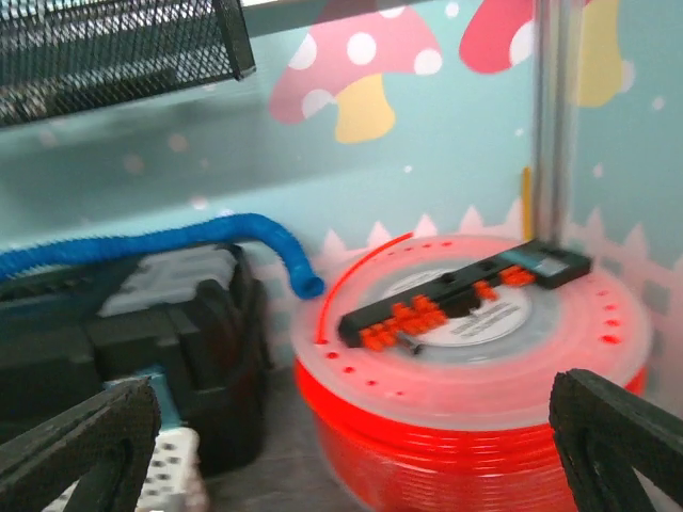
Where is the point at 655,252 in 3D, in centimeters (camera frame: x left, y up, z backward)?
(-29.0, 0.2, -37.5)

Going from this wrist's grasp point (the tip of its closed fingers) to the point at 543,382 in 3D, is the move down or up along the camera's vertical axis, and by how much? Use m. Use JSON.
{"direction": "down", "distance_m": 0.054}

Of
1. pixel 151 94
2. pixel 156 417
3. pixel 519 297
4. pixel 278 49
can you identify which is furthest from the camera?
pixel 278 49

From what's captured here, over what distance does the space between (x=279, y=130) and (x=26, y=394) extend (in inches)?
13.41

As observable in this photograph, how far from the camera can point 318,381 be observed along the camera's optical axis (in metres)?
0.313

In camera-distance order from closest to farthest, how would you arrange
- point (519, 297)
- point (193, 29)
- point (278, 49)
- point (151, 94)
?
point (193, 29), point (151, 94), point (519, 297), point (278, 49)

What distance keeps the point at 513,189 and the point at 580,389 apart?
0.468 m

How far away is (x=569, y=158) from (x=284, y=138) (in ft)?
1.061

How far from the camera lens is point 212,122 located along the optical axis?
0.460m

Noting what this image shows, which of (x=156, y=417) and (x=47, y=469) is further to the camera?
(x=156, y=417)

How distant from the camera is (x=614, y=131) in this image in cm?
40.1

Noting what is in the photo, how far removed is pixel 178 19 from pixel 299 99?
16.4 cm

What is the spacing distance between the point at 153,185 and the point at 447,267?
0.348 m

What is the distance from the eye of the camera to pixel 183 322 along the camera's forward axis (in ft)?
1.098

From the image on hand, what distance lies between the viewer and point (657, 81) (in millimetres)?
346

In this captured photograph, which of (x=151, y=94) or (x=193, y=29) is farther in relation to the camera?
(x=151, y=94)

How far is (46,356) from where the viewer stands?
322mm

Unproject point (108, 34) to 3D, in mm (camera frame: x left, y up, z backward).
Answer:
(182, 174, -324)

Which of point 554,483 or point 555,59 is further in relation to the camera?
point 555,59

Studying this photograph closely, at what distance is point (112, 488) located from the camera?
8.2 cm

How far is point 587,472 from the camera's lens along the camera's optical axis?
0.081 meters

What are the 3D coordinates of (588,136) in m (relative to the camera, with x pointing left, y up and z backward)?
(-0.266, 0.126, -0.436)

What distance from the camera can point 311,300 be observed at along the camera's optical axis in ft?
1.392

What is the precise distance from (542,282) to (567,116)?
202mm

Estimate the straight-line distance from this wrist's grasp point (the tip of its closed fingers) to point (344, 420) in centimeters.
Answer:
22.5

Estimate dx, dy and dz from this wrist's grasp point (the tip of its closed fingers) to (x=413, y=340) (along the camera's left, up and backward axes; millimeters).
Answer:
(-59, -36, -237)

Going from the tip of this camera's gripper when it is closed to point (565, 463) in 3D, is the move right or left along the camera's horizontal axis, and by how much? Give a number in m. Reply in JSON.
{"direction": "right", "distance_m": 0.049}
